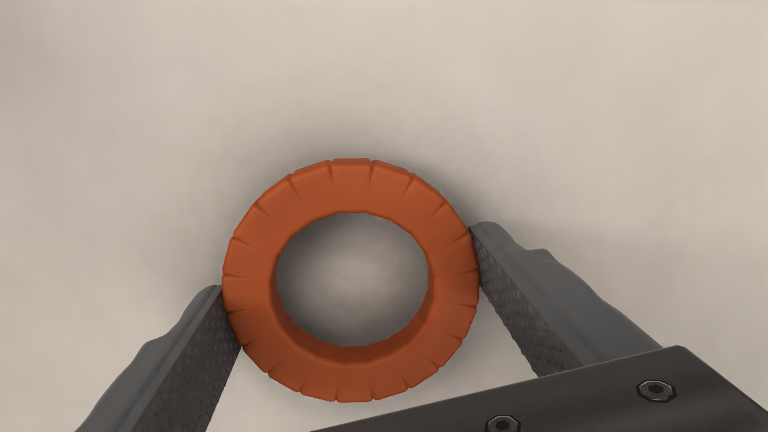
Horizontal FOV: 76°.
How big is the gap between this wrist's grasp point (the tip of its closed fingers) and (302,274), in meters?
0.024

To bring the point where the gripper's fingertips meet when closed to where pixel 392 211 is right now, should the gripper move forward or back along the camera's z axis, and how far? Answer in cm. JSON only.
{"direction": "back", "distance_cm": 2.1}

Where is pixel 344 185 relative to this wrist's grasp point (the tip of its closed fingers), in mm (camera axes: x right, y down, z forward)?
(-2, -35, -24)

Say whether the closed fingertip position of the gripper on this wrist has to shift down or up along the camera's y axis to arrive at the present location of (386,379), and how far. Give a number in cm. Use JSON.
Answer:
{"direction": "down", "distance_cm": 3.5}

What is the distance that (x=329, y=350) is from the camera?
0.600ft

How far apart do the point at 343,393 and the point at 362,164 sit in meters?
0.085

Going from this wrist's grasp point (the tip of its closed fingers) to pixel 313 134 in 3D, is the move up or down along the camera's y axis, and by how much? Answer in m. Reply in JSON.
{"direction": "up", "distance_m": 0.055}

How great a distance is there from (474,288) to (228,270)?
8.5 cm

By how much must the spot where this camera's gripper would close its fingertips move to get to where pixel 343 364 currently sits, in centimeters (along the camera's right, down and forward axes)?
(-0.4, 2.9, -0.6)

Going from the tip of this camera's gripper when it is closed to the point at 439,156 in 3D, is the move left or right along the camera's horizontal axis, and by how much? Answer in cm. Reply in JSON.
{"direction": "right", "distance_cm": 3.2}

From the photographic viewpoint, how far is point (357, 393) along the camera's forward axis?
18.0 centimetres

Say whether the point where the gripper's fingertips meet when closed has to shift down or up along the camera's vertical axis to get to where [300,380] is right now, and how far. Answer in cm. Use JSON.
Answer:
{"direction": "down", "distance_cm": 3.4}

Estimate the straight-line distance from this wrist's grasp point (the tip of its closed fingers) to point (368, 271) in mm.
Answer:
13

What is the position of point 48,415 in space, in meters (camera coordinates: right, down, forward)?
(-0.139, 0.083, 0.202)

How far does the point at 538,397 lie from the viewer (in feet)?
0.224

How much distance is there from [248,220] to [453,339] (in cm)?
8.4

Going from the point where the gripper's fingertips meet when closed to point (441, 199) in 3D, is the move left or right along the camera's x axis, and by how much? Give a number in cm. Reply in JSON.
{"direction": "right", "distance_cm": 3.0}

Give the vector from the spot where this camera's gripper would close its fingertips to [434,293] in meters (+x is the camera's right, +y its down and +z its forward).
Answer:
(0.029, 0.002, -0.011)

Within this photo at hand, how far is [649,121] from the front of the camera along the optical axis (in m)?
0.187

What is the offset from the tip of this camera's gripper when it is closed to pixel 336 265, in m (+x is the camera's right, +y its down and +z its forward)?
(-0.008, -0.006, 0.010)
